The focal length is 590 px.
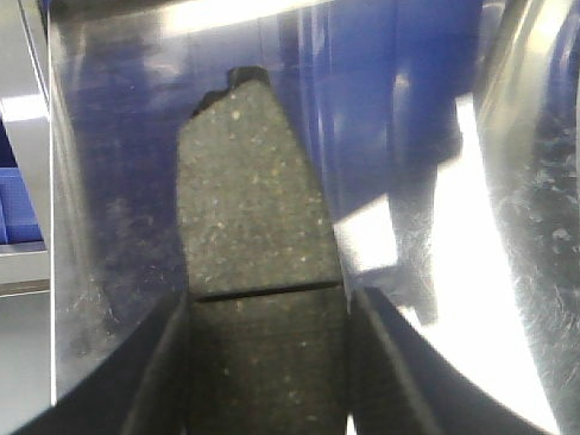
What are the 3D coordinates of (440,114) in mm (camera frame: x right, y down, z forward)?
(122, -84, 476)

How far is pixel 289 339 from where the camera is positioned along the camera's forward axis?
11.2cm

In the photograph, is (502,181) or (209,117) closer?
(209,117)

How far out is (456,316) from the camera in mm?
344

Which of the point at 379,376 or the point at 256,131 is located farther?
the point at 256,131

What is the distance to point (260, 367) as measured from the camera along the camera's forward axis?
111mm

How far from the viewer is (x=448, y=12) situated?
590mm

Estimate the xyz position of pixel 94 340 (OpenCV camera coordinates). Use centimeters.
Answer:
(-10.6, 6.7, 32.0)

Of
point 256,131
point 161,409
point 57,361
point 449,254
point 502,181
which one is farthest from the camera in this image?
point 502,181

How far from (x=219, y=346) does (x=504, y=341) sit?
0.863 ft

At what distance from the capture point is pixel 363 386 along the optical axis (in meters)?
0.106

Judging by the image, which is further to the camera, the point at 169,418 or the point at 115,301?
the point at 115,301

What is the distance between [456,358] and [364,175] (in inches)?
5.80

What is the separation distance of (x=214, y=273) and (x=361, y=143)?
1.132 ft

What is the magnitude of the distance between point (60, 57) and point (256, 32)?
17.4cm

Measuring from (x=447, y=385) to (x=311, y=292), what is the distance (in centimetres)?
3.6

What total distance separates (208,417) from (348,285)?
0.245m

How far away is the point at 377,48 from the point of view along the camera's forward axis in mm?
534

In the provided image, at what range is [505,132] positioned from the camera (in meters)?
0.466

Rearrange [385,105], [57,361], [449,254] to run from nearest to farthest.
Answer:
1. [57,361]
2. [449,254]
3. [385,105]

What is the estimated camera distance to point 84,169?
403 mm

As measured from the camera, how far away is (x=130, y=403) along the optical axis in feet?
0.252

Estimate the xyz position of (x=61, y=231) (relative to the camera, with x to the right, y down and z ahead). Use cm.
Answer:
(-14.4, 0.9, 36.7)
